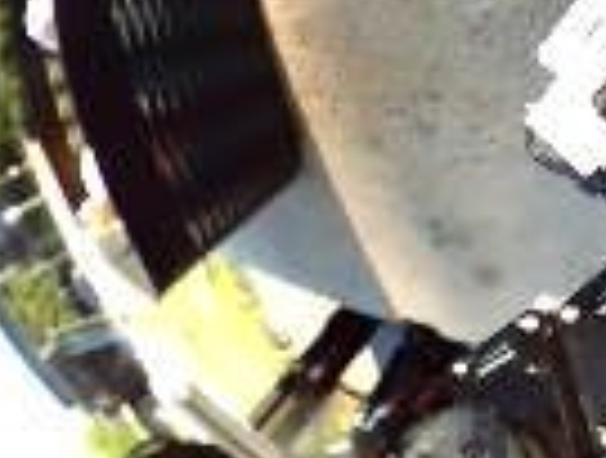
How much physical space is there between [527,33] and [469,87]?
43mm

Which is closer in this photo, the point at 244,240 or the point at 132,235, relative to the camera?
the point at 132,235

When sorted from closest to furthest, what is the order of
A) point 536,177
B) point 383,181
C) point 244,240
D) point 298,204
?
point 536,177, point 383,181, point 298,204, point 244,240

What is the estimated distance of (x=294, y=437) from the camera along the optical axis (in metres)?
0.405

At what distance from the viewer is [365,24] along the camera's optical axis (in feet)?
0.566

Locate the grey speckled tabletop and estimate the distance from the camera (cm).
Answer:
[397,92], 18.5 cm

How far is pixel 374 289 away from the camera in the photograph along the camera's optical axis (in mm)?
330

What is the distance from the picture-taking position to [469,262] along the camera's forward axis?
0.231 m

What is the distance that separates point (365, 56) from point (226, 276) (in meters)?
2.067

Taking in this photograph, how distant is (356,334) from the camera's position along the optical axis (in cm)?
49.0

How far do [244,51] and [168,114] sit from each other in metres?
0.074

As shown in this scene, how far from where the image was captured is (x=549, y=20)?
0.106 m

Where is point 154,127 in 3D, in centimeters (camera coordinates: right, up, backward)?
(-8.2, 5.0, -18.1)

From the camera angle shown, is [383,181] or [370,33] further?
[383,181]

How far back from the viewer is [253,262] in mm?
476

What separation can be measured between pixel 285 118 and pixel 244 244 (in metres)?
0.239

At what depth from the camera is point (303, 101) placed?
0.242m

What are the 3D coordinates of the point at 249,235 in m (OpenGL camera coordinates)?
(-0.065, -0.009, -0.433)

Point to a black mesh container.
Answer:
(159, 33)
